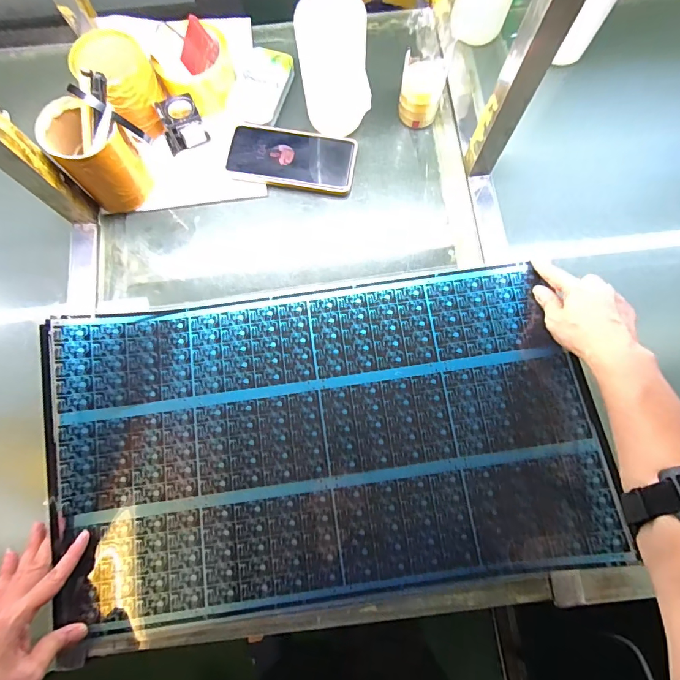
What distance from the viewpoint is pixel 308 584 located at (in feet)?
1.321

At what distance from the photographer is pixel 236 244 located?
1.621ft

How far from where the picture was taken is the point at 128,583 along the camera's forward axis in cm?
40.6

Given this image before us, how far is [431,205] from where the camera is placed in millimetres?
509

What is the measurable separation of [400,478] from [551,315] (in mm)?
239

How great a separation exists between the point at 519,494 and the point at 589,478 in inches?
2.82

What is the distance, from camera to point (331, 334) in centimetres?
46.2

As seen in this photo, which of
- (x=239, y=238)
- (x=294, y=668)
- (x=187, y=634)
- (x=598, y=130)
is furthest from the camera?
(x=294, y=668)

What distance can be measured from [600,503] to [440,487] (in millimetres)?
158

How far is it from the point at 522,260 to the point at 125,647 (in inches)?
24.03

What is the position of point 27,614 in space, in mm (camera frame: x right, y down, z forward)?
(-283, 249, 358)

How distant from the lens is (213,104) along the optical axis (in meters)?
0.520

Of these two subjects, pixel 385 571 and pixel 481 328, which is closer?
pixel 385 571

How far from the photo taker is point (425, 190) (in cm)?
51.0

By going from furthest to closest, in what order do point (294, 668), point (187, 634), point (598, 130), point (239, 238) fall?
1. point (294, 668)
2. point (598, 130)
3. point (239, 238)
4. point (187, 634)

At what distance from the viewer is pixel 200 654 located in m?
1.060

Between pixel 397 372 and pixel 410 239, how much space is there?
6.70 inches

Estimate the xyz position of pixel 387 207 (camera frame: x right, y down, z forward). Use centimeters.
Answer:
(6.1, -16.8, 50.4)

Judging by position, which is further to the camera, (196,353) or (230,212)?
(230,212)

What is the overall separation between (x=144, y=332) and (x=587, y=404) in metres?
0.503

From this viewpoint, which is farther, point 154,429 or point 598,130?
point 598,130

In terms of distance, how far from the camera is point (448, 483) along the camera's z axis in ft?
1.395

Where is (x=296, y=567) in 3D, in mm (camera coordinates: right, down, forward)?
(-45, 235, 408)
